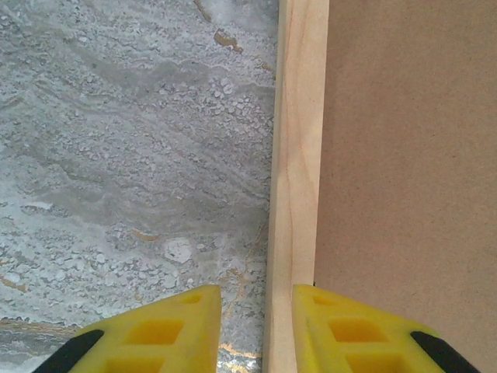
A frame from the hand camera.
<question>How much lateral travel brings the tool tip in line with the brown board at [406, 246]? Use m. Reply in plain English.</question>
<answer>Best guess: 0.062 meters to the right.</answer>
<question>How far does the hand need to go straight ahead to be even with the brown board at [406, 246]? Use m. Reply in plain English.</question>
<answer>It's 0.033 meters.</answer>
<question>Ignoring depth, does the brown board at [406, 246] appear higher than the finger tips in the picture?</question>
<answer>Yes.</answer>
